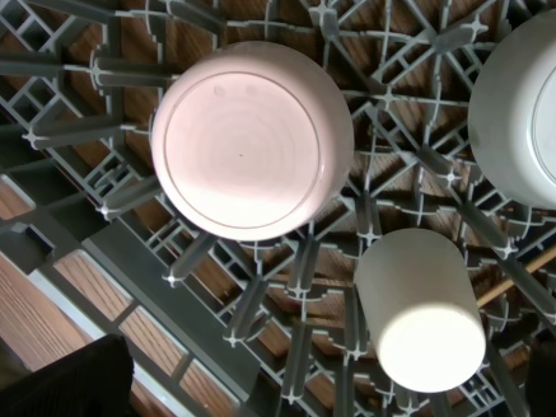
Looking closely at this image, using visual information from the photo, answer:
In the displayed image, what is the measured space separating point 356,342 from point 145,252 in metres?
0.170

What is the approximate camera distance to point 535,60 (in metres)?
0.184

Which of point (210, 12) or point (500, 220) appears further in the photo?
point (500, 220)

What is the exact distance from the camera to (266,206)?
0.720 ft

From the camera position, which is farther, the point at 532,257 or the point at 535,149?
the point at 532,257

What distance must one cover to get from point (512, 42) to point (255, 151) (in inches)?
5.94

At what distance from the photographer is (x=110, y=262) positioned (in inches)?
11.54

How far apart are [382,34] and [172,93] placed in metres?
0.136

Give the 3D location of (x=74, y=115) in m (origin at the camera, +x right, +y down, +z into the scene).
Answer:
(-0.142, -0.066, 0.312)

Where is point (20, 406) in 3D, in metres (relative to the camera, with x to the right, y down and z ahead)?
(-0.039, 0.030, 0.068)

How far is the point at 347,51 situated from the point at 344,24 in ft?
0.054

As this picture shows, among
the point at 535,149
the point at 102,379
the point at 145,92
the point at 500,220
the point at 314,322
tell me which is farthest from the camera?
the point at 314,322

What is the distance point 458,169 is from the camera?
27.8 centimetres

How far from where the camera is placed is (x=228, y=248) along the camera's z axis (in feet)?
1.049

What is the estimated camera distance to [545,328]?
29.3cm

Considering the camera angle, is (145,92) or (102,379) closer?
(102,379)

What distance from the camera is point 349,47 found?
268 millimetres

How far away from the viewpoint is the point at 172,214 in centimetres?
32.0

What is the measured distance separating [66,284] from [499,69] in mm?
275

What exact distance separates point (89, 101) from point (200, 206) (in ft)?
0.489

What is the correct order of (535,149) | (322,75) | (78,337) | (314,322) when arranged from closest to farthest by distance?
(535,149) < (322,75) < (314,322) < (78,337)

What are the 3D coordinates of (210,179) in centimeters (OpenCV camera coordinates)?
(-3.4, -1.5, 22.0)

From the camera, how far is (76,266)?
0.281 m
